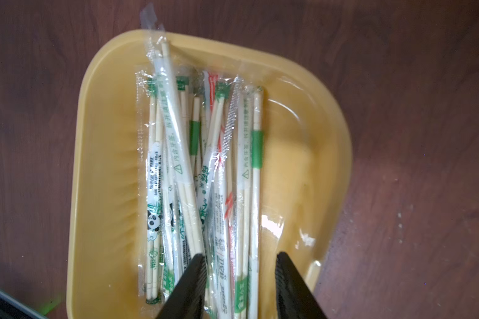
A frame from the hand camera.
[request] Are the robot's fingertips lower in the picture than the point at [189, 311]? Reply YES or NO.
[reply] NO.
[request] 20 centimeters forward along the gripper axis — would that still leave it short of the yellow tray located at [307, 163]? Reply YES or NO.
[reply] NO.
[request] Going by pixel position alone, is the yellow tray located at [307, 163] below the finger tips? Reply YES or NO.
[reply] NO.
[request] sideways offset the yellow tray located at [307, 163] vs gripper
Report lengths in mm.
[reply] right: 45
